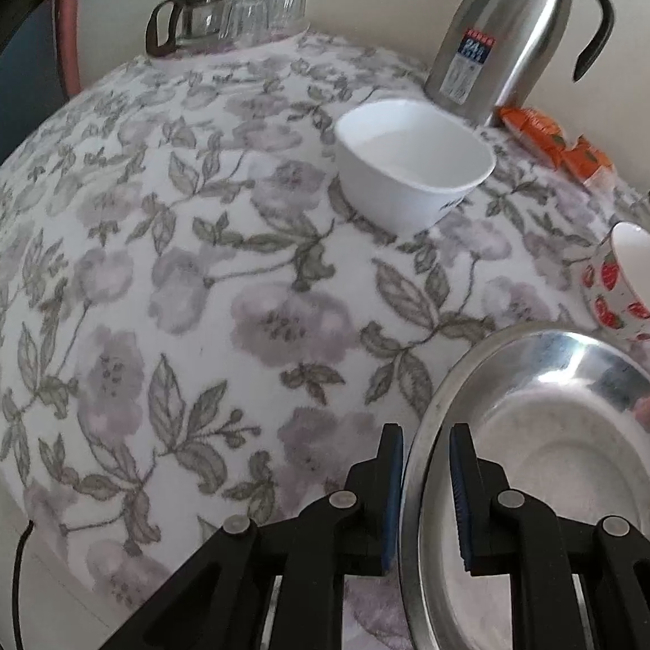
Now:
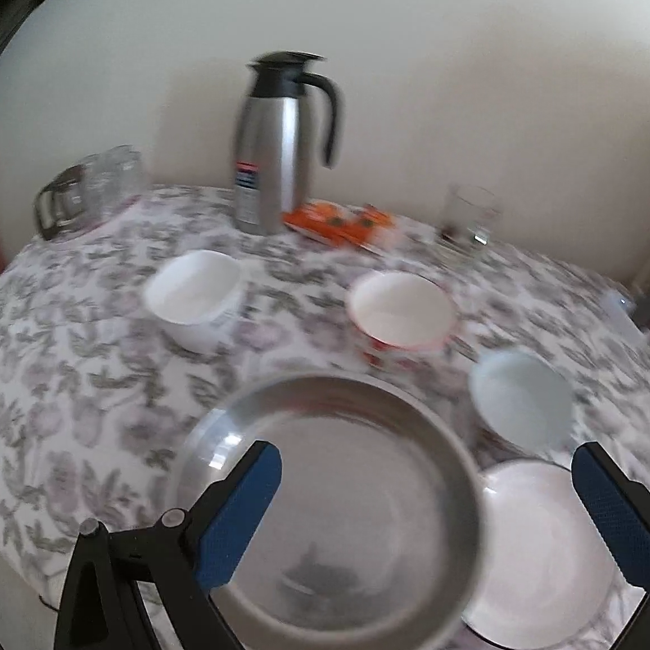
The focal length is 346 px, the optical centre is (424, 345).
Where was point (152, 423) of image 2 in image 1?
[302, 317]
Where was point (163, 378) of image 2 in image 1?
[325, 251]
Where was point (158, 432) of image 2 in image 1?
[311, 333]
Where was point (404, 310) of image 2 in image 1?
[631, 271]
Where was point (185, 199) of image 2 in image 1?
[354, 51]
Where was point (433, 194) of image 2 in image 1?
[636, 154]
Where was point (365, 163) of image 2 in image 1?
[581, 92]
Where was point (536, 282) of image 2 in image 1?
out of view
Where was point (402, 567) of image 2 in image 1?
hidden
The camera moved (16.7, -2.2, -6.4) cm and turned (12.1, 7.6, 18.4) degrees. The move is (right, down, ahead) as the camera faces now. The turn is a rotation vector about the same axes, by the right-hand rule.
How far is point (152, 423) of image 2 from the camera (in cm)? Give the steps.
Match in image 1: (302, 317)
Lens distortion: too large to triangulate
Depth by eye ≈ 25.2 cm
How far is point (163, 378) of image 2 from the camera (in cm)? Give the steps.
Match in image 1: (325, 251)
Lens distortion: too large to triangulate
Depth by eye ≈ 28.4 cm
